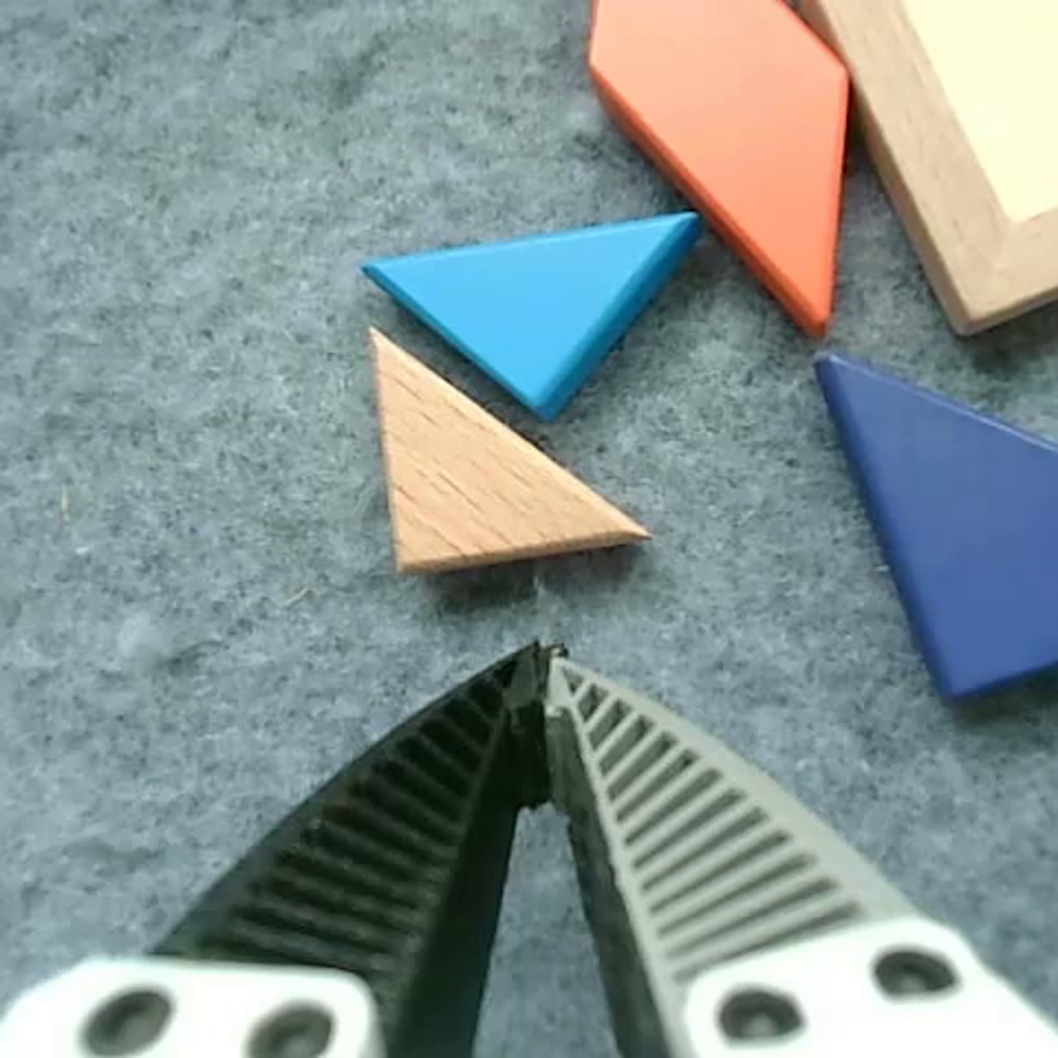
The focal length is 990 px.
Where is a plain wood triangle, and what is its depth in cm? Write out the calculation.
Position in the image: (470, 466)
Opposite edges: (408, 570), (511, 430)
Size in pixels = sqrt((511 - 408)**2 + (570 - 430)**2) = 174 px
Actual size ~ 2.3 cm
Distance from the camera = focal length * actual size / size in pixels = 990 * 2.3 / 174 = 13.1 cm
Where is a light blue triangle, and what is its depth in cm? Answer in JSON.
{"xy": [545, 298], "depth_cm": 13.4}
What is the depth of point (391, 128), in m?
0.150
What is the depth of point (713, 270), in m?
0.140
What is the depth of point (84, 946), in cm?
14.7
